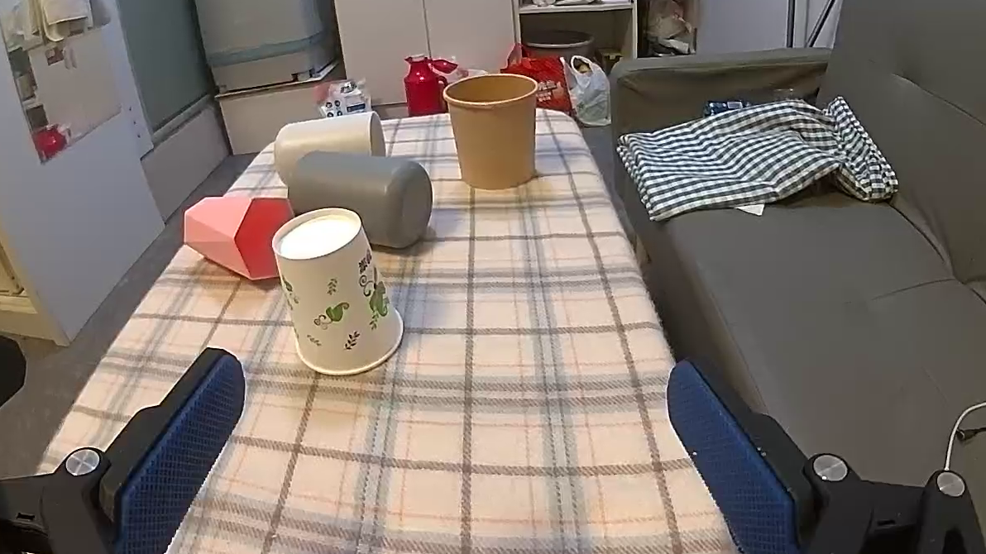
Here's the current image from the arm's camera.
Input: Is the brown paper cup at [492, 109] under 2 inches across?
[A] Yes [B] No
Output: [B] No
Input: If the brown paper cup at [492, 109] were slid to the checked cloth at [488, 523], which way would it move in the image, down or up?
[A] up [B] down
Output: [B] down
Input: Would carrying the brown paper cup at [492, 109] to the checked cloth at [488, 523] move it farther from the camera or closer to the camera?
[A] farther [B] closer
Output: [B] closer
